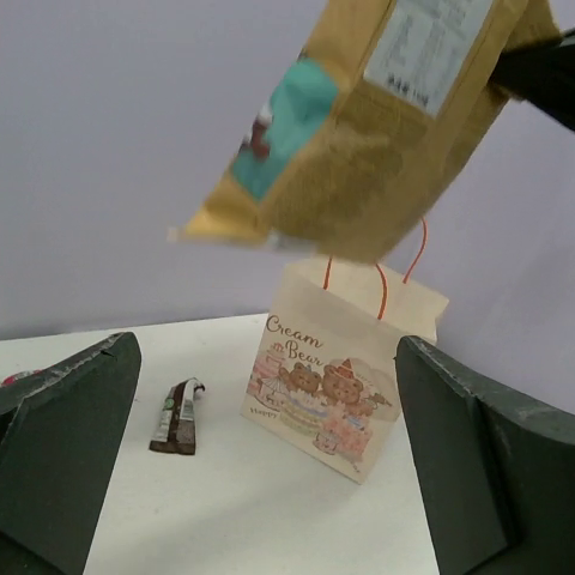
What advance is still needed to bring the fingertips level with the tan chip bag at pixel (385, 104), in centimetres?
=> approx. 18.5 cm
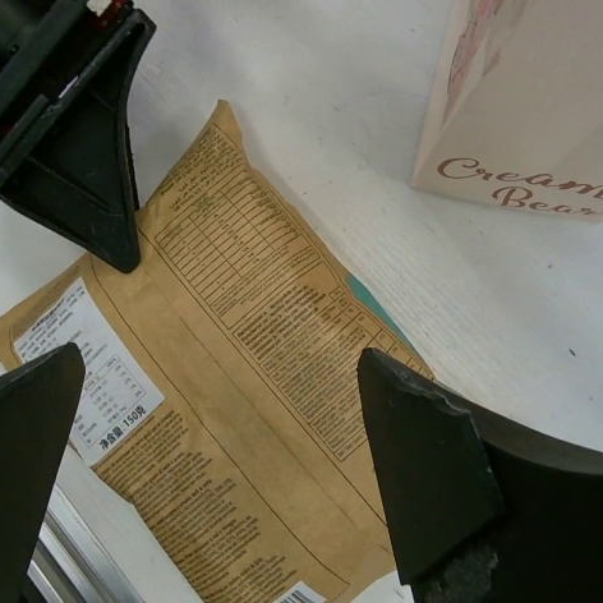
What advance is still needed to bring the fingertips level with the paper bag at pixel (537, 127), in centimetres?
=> approx. 9.9 cm
